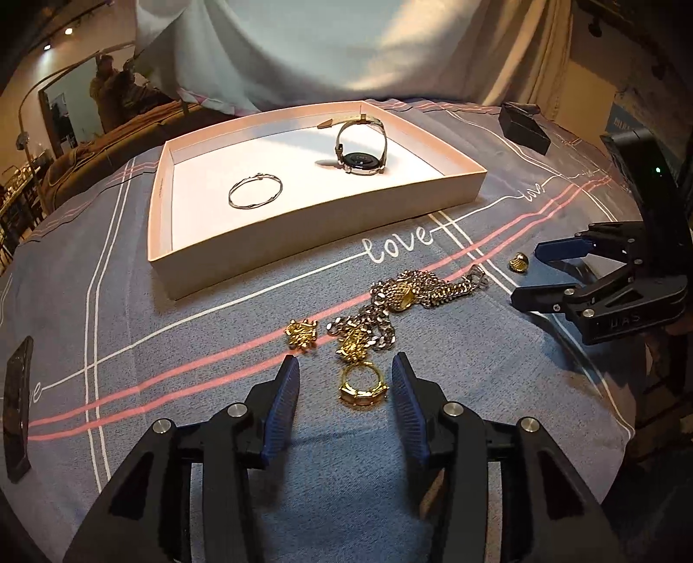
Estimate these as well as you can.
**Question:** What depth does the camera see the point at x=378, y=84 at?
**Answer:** 40.8 cm

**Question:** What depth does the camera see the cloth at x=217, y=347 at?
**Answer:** 13.4 cm

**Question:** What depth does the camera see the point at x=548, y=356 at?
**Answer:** 13.1 cm

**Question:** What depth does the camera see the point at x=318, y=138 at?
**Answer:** 30.6 cm

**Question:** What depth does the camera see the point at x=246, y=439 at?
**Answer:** 6.6 cm

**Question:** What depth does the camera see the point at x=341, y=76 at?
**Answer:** 38.2 cm

